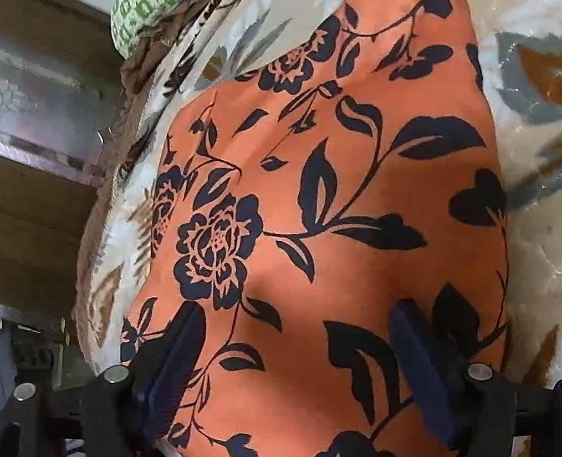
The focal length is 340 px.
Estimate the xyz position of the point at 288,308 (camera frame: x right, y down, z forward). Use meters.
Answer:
(0.003, 0.032, 0.134)

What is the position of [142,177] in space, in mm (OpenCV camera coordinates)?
(-202, -73, 464)

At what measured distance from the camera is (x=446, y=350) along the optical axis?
80mm

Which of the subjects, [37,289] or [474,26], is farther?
[37,289]

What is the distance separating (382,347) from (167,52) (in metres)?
0.634

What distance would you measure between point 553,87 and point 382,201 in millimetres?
109

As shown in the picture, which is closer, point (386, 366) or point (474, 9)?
point (386, 366)

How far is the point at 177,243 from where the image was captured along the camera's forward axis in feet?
0.688

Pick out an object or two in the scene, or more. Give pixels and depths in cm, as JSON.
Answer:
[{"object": "orange garment", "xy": [332, 167], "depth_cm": 13.6}]

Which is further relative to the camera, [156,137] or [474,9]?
[156,137]

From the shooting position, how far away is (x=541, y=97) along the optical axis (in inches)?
4.64

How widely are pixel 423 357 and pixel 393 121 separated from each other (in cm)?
8.9

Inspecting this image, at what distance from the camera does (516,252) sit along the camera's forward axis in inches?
4.50

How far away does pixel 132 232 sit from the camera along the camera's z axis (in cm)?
44.0

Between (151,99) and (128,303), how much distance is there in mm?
359

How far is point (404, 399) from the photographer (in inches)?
3.89

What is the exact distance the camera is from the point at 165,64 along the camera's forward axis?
1.811ft

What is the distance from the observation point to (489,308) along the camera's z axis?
9.7 cm
